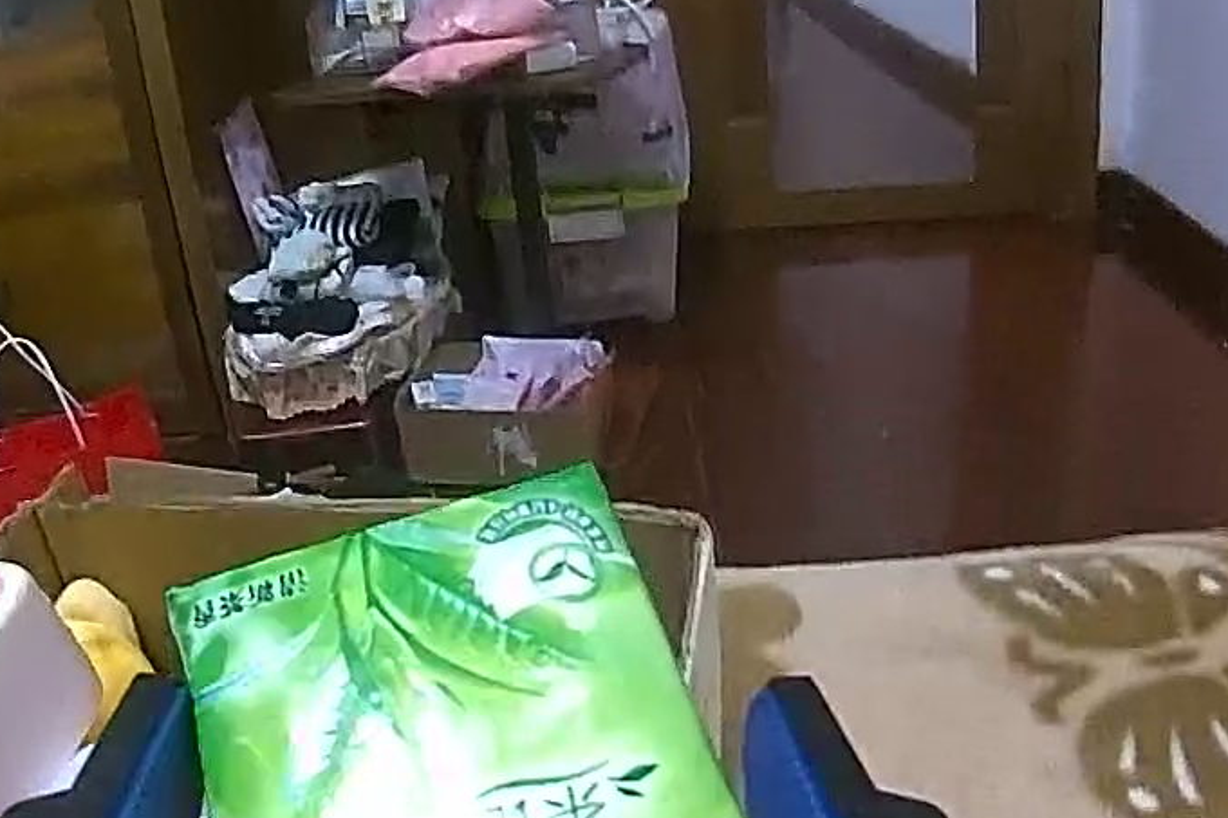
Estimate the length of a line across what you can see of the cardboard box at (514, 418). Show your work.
True span ≈ 24.3 cm
Edges: (395, 411), (604, 424)
Span in the image = √((604 - 395)² + (424 - 411)²) = 209 px
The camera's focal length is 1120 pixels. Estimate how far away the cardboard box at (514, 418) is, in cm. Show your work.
Depth = focal length × true span / span in the image = 1120 × 24.3 / 209 = 130.2 cm
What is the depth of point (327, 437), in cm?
133.4
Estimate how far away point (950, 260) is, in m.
1.828
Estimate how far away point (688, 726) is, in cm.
10.1
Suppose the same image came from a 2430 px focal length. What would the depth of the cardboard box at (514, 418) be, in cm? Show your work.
Depth = focal length × true span / span in the image = 2430 × 24.3 / 209 = 282.5 cm
